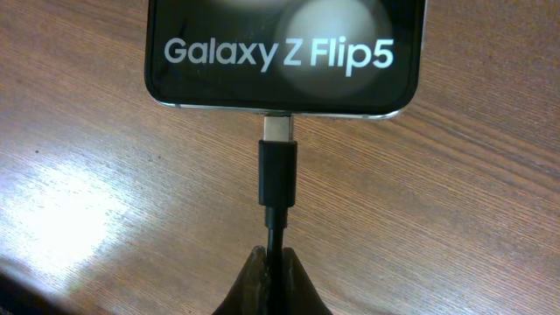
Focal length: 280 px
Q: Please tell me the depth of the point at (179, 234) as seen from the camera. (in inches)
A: 11.3
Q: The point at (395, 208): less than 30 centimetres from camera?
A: yes
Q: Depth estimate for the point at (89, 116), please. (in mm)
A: 312
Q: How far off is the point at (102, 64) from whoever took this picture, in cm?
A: 31.1
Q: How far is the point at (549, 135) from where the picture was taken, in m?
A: 0.232
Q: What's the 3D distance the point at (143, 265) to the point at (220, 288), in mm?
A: 87
